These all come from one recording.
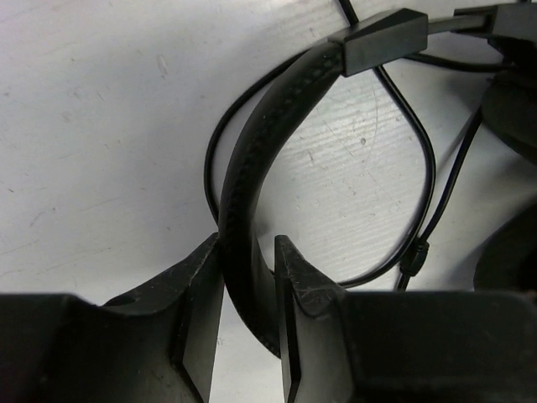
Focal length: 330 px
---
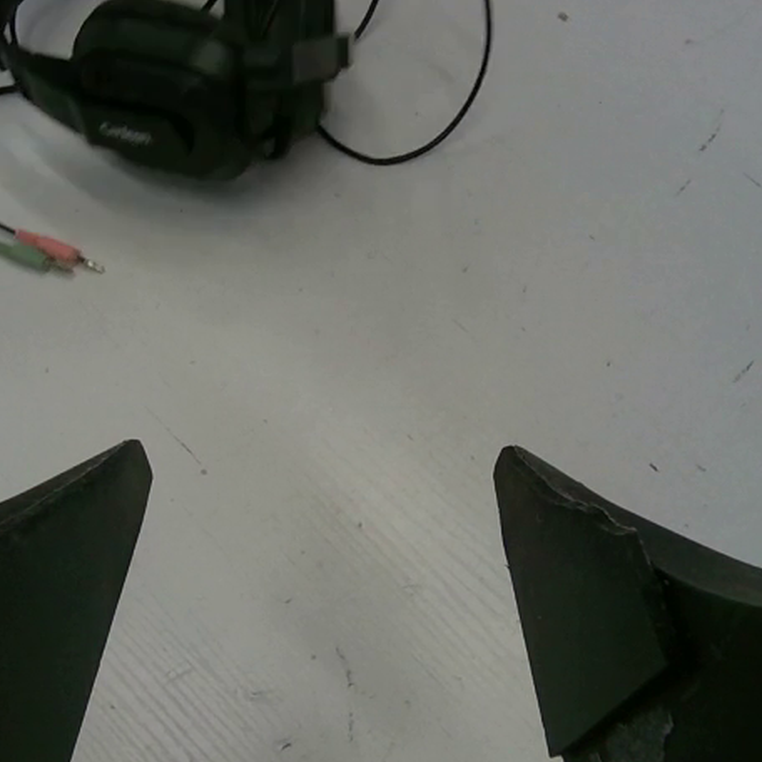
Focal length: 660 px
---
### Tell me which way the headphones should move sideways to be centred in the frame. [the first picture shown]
left

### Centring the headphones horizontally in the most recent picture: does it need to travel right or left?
right

